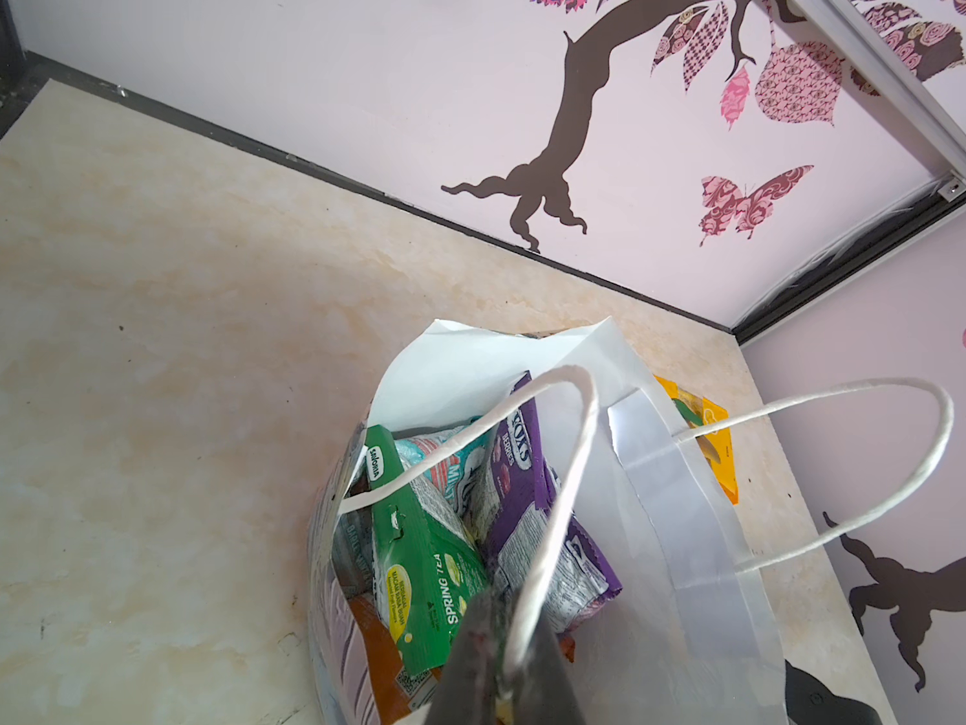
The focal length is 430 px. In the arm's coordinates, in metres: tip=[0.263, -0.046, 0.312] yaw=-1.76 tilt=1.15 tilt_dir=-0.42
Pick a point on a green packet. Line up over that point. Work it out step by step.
Green packet: pixel (427, 562)
Going straight down, the gripper lands at: (304, 684)
Gap right in the image ≈ 0.022 m
Gap up in the image ≈ 0.040 m
Image right, in the arm's axes = (cos(yaw), sin(yaw)) = (cos(-1.76), sin(-1.76)) = (-0.188, -0.982)
Image up, in the arm's axes = (-sin(yaw), cos(yaw)) = (0.982, -0.188)
Move = gap right × image right + gap up × image up = 0.022 × (-0.188, -0.982) + 0.040 × (0.982, -0.188) = (0.035, -0.029) m
Target = tip + move = (0.263, -0.046) + (0.035, -0.029) = (0.298, -0.075) m
Length of the move = √(0.035² + (-0.029)²) = 0.045 m
Lined up before the move (within 0.02 m)? 0.045 ≥ 0.02, so no
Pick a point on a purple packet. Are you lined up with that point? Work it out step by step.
Purple packet: pixel (513, 494)
Going straight down, the gripper lands at: (304, 684)
Gap right in the image ≈ 0.089 m
Gap up in the image ≈ 0.093 m
Image right, in the arm's axes = (cos(yaw), sin(yaw)) = (cos(-1.76), sin(-1.76)) = (-0.188, -0.982)
Image up, in the arm's axes = (-sin(yaw), cos(yaw)) = (0.982, -0.188)
Move = gap right × image right + gap up × image up = 0.089 × (-0.188, -0.982) + 0.093 × (0.982, -0.188) = (0.075, -0.105) m
Target = tip + move = (0.263, -0.046) + (0.075, -0.105) = (0.338, -0.151) m
Length of the move = √(0.075² + (-0.105)²) = 0.129 m
Lined up (within 0.02 m)? 0.129 ≥ 0.02, so no
